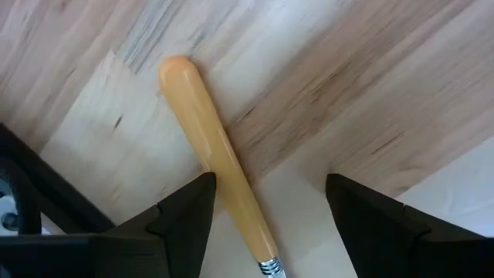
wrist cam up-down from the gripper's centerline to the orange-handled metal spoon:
up: 1.7 in
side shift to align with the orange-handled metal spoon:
left: 1.4 in
